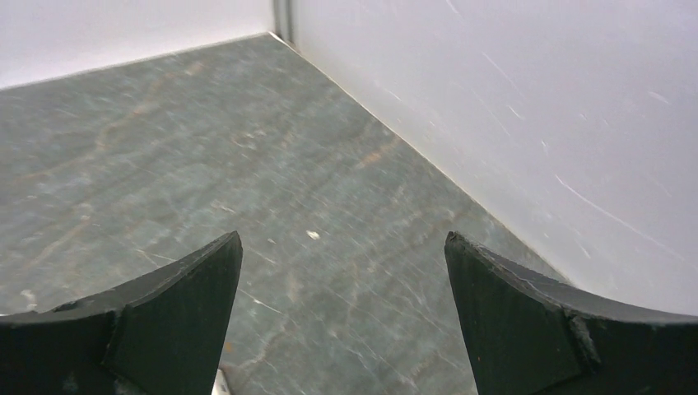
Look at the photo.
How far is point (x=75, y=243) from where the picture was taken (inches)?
11.0
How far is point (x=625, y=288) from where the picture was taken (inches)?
11.5
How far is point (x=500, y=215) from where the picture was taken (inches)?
14.1
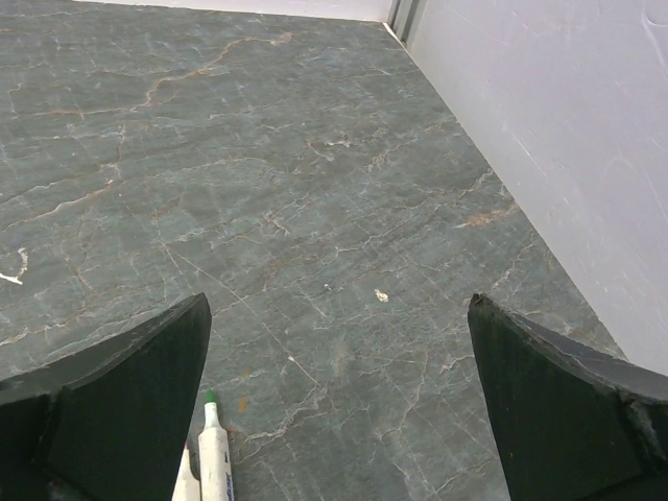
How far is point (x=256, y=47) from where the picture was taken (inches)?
17.5
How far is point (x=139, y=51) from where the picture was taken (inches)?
15.8
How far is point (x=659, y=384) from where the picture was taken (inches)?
3.0
